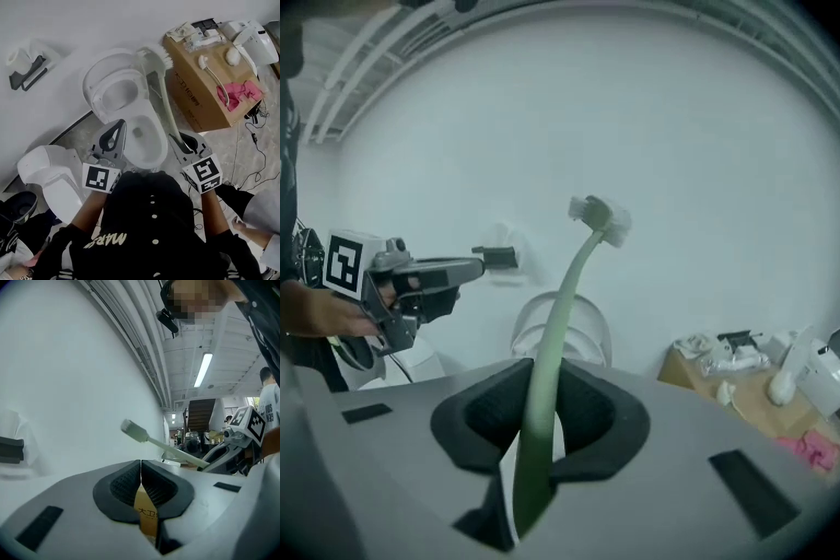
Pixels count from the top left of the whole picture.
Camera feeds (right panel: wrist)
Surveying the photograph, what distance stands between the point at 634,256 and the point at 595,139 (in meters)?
0.520

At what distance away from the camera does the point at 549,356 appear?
0.315 feet

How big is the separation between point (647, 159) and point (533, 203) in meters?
0.519

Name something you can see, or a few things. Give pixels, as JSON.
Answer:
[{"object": "handle", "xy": [553, 340]}]

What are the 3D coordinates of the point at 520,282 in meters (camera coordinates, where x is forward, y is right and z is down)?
(0.767, -0.185, 0.013)

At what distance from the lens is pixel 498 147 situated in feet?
1.914

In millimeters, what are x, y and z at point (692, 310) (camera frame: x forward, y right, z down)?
(710, 670, 153)

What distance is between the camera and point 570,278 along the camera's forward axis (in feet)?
0.465

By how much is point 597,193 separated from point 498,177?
1.447ft

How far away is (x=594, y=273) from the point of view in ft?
2.355

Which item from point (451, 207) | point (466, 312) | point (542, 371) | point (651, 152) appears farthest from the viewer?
point (466, 312)

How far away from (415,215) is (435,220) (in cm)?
18.1

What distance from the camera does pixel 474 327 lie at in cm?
86.7

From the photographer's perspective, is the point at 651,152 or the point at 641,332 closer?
the point at 651,152

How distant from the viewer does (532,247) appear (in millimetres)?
710

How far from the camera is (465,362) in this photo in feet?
3.111

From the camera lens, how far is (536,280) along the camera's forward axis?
75.4cm

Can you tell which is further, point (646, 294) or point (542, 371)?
point (646, 294)
